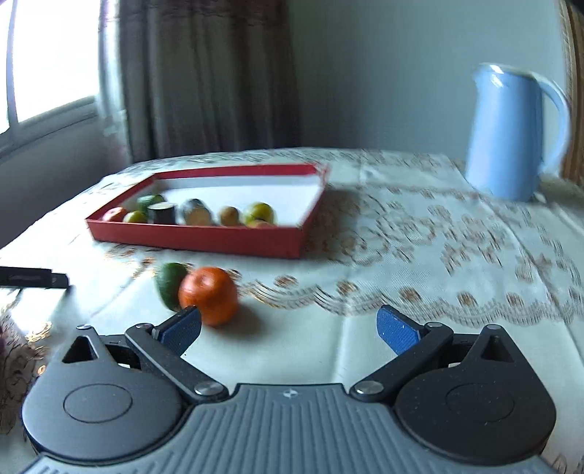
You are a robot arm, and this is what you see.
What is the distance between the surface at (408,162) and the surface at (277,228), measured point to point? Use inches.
Roughly 16.4 in.
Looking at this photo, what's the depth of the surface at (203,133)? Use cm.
I'd estimate 93.0 cm.
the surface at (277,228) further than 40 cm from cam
nope
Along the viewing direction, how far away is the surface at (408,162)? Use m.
The surface at (408,162) sits about 0.521 m away.
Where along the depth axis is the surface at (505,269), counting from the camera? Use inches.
8.3 in, roughly.
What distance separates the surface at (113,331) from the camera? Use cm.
Around 18.5 cm.
